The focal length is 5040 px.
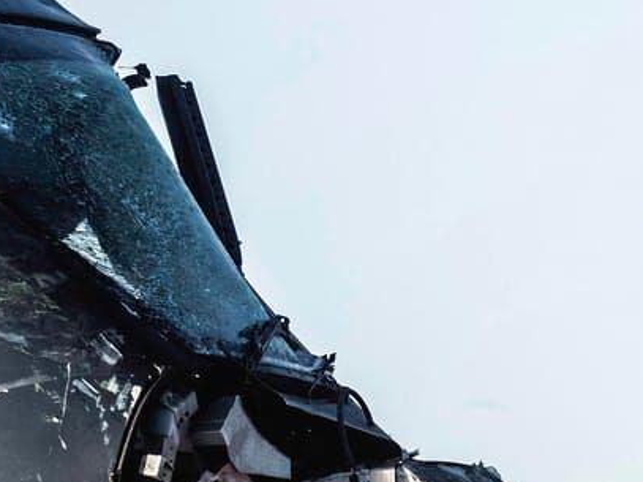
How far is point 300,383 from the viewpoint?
19.5 m

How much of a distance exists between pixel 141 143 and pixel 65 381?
3493 mm

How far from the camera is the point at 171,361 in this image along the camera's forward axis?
17.4 metres

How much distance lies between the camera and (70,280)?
57.5 feet

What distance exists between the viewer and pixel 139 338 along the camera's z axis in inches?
684

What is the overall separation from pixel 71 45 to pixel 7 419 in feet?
13.6

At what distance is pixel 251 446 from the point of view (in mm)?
18133

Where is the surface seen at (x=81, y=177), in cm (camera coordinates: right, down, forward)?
(-90, -24, 1898)

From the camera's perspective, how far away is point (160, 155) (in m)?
20.6

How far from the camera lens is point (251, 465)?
18.1 meters

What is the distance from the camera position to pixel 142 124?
20.7 m

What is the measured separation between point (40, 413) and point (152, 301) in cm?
132

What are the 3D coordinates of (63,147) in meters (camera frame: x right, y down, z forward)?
(-0.98, -0.36, 19.17)

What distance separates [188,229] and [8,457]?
3.22m

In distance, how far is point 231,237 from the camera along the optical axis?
22.2 metres

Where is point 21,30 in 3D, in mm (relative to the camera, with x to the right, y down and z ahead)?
(-1208, -847, 20254)
